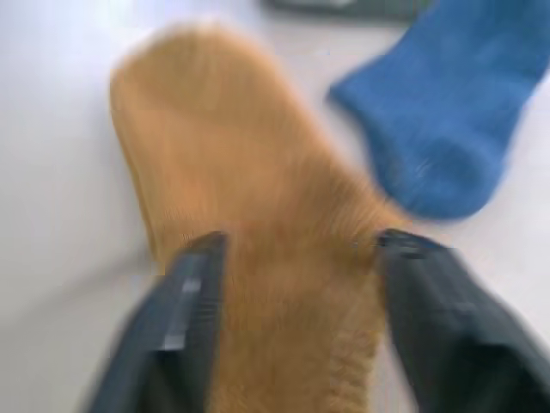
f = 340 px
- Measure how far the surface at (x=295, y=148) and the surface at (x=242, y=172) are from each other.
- approx. 0.9 inches
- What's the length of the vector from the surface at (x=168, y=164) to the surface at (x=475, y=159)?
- approx. 5.1 inches
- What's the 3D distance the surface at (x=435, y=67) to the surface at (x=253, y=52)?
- approx. 4.1 inches
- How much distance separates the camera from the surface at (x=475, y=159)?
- approx. 5.7 inches
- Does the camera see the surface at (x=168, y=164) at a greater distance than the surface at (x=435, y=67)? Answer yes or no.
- no
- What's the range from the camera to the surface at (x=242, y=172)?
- approx. 5.0 inches
